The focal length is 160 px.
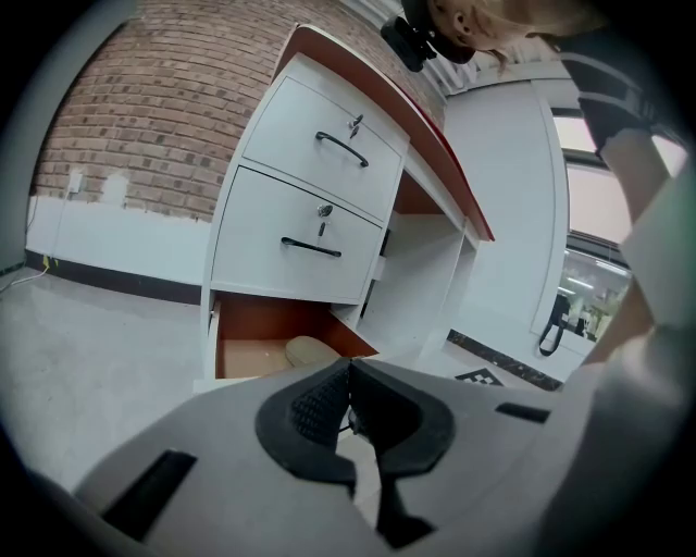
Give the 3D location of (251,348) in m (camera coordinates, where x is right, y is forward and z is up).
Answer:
(-0.212, 0.322, -0.160)

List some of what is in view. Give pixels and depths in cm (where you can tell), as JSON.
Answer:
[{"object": "drawer", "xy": [262, 327], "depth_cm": 34.7}, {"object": "brick wall", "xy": [141, 110]}]

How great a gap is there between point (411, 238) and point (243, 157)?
0.873 metres

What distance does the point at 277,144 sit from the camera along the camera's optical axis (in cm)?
20.1

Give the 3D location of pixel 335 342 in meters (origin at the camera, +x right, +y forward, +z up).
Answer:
(-0.029, 0.406, -0.167)

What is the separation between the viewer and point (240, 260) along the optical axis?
0.736 feet

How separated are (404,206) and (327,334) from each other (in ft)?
2.460

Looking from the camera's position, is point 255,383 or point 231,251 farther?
point 231,251

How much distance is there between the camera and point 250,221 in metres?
0.218

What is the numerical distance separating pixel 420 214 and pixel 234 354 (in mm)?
999

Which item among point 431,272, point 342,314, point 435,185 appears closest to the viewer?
point 342,314

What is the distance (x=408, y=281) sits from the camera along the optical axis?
34.09 inches

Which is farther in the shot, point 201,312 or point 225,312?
point 225,312

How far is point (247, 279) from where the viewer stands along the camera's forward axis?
0.777 ft

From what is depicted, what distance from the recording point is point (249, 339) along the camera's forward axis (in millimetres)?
338

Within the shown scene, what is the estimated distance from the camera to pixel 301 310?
38.9 centimetres

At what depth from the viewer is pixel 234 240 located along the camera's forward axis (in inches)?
8.36

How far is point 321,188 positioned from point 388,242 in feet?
2.672
